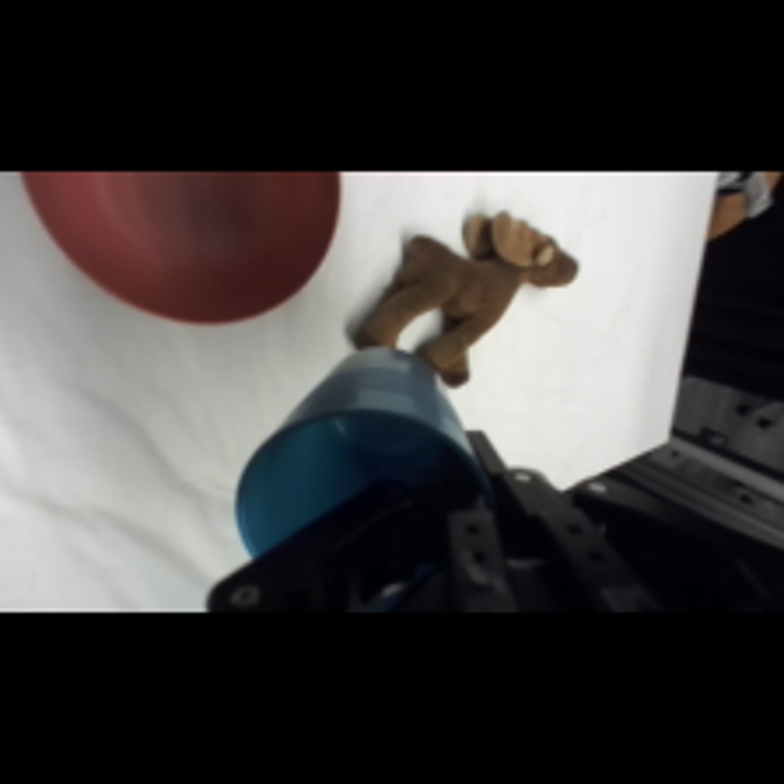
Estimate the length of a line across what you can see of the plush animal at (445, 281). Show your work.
Physical size: about 11.1 cm
Opposite edges: (409, 244), (489, 327)
Size in pixels = sqrt((489 - 409)^2 + (327 - 244)^2) = 115 px
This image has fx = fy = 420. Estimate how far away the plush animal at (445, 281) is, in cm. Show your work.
Depth = focal length * physical size / size in pixels = 420 * 11.1 / 115 = 40.5 cm
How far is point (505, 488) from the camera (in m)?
0.11
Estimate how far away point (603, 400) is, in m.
0.61
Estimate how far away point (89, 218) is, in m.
0.27
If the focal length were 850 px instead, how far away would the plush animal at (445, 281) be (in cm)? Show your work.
Depth = focal length * physical size / size in pixels = 850 * 11.1 / 115 = 82.0 cm
